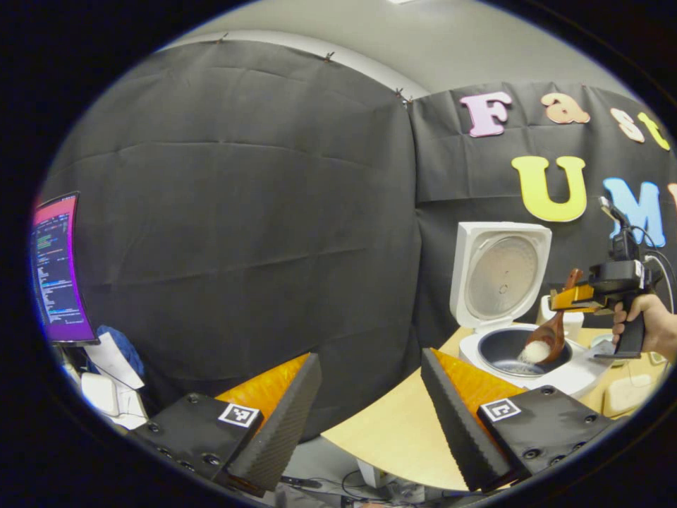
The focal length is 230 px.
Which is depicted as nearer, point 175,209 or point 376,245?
point 175,209

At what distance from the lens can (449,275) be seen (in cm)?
100.4

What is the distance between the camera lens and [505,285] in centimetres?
40.5

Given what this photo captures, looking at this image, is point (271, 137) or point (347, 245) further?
point (347, 245)

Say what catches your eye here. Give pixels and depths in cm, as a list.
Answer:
- open cooker [513, 350]: 38.7 cm

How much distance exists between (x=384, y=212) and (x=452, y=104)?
0.909 meters

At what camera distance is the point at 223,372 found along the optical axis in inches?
22.60

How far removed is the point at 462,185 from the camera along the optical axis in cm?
93.8

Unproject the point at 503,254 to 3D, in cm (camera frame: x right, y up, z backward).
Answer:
(34.4, 0.1, -37.8)

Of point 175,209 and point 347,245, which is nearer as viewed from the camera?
point 175,209

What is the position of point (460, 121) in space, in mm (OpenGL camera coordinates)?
(640, 843, -900)

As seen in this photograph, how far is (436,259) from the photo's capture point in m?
1.058

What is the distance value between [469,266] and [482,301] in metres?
0.116

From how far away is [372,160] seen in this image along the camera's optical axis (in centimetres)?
95.5

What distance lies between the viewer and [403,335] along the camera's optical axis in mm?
1087

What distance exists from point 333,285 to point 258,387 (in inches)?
29.81

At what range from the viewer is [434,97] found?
100.2 cm

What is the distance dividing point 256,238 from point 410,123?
124.1 centimetres
